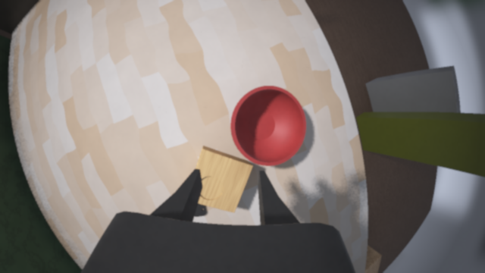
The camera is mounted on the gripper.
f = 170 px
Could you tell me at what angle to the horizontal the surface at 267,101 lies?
approximately 45°
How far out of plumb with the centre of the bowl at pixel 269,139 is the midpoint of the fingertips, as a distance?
approximately 0.08 m
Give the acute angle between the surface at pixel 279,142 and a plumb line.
approximately 46°
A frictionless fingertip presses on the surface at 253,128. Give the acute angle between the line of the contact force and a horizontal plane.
approximately 90°
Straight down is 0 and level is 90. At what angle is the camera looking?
approximately 13°
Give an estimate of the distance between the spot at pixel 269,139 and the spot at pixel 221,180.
approximately 0.10 m
